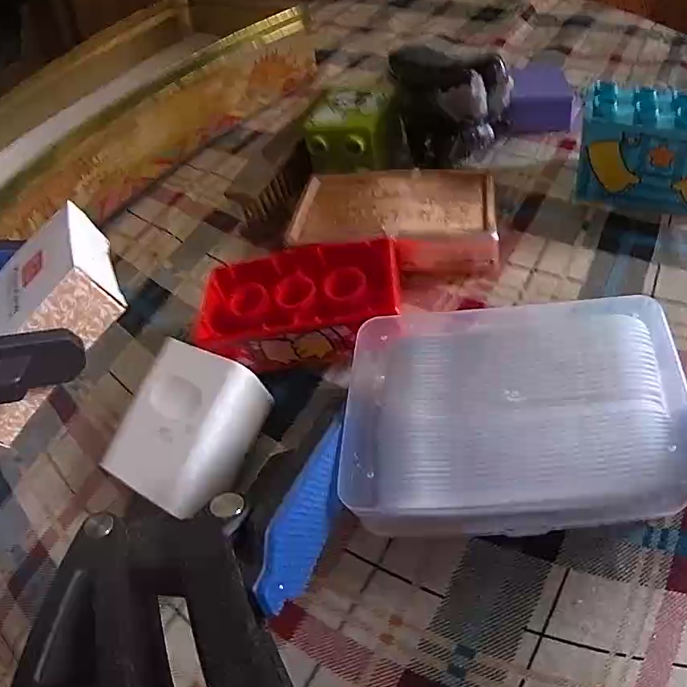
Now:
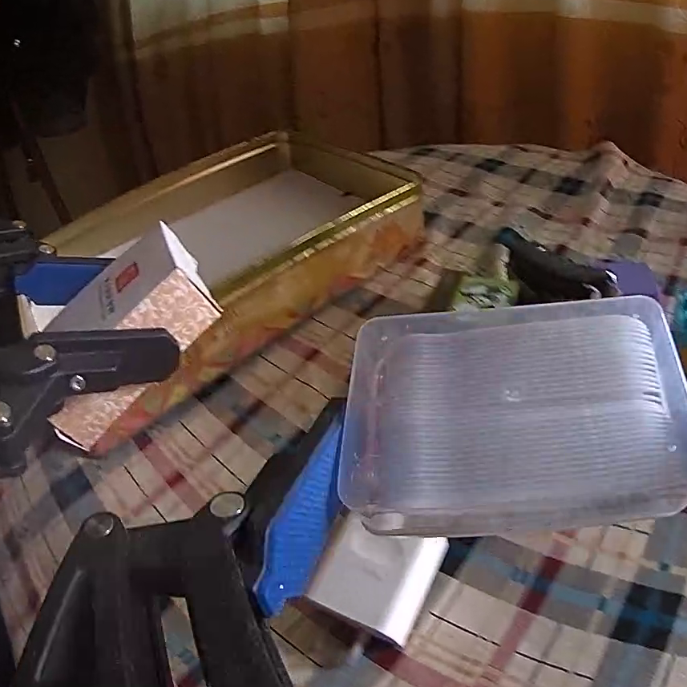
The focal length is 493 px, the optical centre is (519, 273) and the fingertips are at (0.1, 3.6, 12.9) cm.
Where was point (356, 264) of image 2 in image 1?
[231, 102]
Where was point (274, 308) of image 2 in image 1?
[137, 154]
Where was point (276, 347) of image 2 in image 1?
[144, 200]
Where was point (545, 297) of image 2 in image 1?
[422, 98]
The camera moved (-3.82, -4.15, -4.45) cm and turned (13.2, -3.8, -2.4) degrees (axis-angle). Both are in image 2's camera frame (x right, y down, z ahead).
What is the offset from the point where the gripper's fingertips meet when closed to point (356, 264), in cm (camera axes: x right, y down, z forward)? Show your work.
Match in image 1: (231, 102)
Lens distortion: too large to triangulate
Estimated depth ≈ 30.2 cm
Right of the camera ≈ -10.4 cm
Down from the camera ≈ -0.6 cm
From the fingertips = (right, down, depth) − fingertips = (-10.4, -0.6, 30.2) − (0.1, 3.6, 12.9) = (-10.5, -4.2, 17.3) cm
Between the fingers? no
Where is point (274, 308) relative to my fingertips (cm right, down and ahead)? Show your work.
Match in image 1: (137, 154)
Lens distortion: too large to triangulate
Estimated depth ≈ 25.2 cm
Right of the camera ≈ -13.8 cm
Down from the camera ≈ 1.9 cm
From the fingertips = (right, down, depth) − fingertips = (-13.8, 1.9, 25.2) − (0.1, 3.6, 12.9) = (-13.9, -1.7, 12.3) cm
Between the fingers? no
